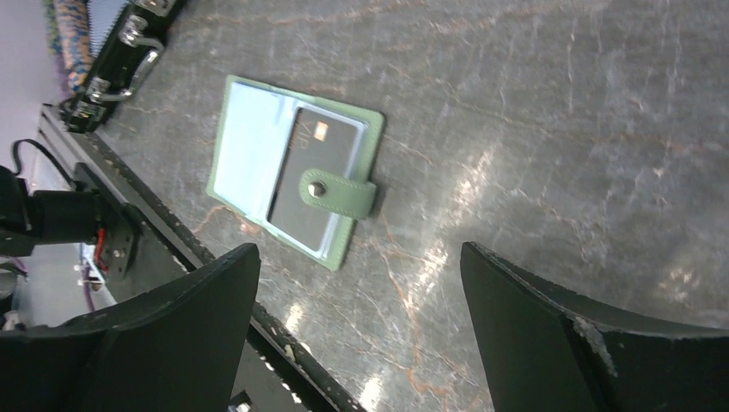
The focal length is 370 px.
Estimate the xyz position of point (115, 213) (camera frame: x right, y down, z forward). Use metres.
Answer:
(-0.285, 0.007, 0.425)

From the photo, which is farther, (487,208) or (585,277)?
(487,208)

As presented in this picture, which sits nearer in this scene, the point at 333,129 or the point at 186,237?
the point at 333,129

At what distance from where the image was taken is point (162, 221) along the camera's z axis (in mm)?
391

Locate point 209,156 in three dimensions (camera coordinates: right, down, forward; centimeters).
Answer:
(-13.7, -4.6, 33.2)

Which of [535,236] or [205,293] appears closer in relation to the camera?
[205,293]

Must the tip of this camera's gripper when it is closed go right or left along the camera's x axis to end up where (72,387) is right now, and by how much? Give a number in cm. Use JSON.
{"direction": "left", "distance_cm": 4.3}

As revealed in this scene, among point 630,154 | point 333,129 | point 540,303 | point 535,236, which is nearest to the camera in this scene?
point 540,303

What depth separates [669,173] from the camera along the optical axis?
146 mm

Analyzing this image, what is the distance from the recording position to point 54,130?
582mm

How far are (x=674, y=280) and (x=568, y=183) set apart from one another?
5.4 cm

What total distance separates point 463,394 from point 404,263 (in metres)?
0.075

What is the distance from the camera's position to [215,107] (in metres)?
0.327

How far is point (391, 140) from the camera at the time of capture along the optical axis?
0.221m

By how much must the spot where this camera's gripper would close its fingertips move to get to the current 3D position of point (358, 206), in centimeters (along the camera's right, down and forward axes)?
(-0.2, -1.8, 6.7)

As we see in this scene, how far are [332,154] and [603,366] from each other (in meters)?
0.195

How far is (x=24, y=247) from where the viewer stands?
0.378 meters

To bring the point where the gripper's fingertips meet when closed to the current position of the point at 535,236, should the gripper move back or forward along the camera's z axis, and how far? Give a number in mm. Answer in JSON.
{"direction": "forward", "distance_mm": 25}

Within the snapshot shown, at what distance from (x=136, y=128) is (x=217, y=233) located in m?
0.196

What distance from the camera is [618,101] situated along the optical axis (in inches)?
6.13

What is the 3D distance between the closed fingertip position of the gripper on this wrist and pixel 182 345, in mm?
77

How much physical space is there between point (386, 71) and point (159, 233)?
1.005 feet

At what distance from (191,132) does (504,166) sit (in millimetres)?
290

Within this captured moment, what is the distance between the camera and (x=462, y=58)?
0.196 m

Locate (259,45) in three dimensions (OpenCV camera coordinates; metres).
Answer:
(-0.082, -0.129, 0.293)

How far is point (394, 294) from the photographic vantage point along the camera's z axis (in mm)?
220

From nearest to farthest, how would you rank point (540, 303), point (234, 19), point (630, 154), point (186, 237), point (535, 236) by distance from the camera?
point (540, 303)
point (630, 154)
point (535, 236)
point (234, 19)
point (186, 237)
